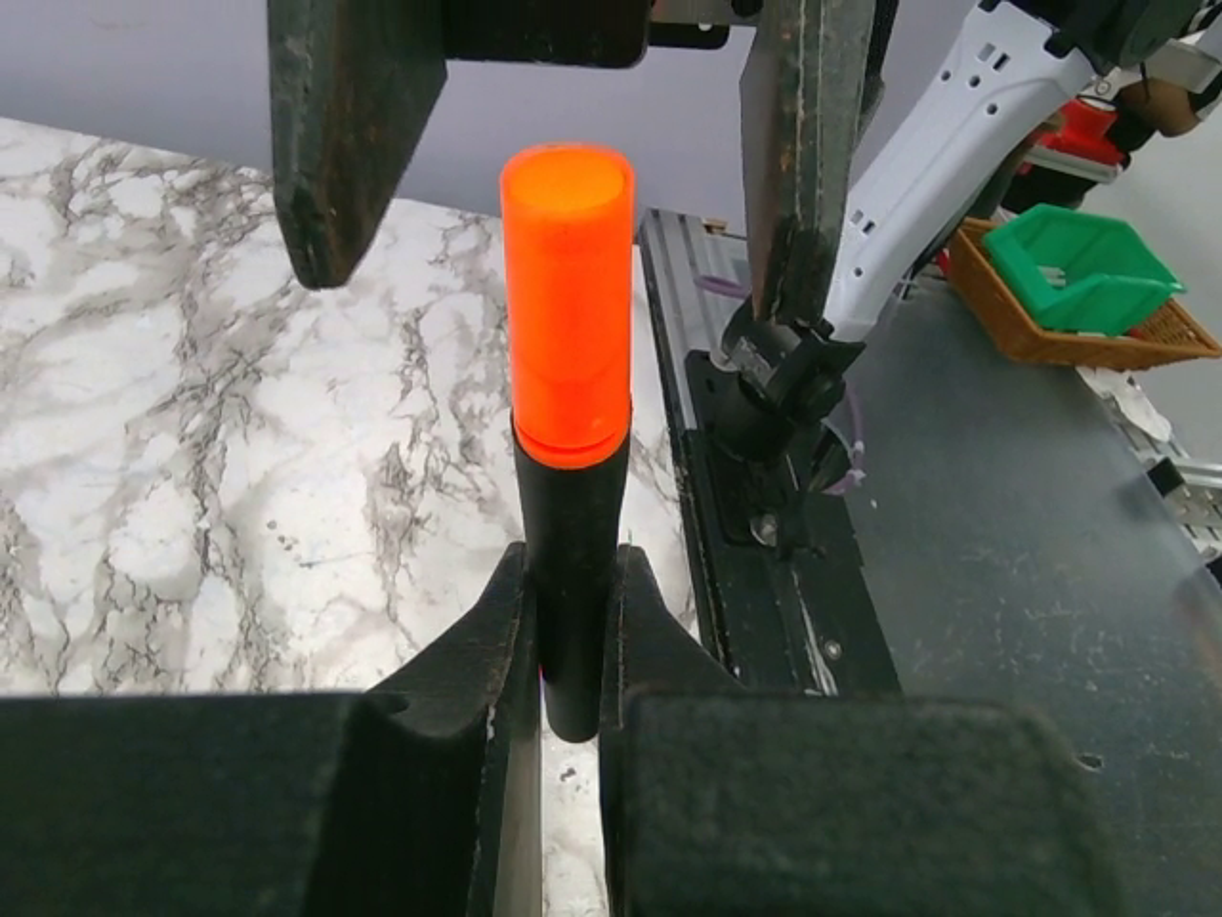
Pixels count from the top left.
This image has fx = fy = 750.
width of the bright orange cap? Probably around 14 millimeters.
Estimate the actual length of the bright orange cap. Probably 39 millimeters.
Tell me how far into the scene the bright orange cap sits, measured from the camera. I'd estimate 80 millimeters.
